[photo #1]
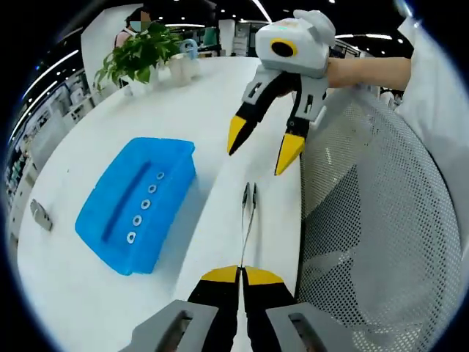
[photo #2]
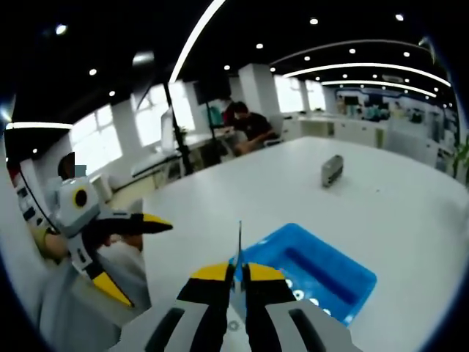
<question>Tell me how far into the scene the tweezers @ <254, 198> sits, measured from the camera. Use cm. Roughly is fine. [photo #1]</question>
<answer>20cm.</answer>
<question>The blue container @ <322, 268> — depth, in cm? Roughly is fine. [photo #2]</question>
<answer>18cm.</answer>
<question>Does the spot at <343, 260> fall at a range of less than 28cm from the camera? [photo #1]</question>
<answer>Yes.</answer>
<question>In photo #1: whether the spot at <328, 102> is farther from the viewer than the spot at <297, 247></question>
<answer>Yes.</answer>
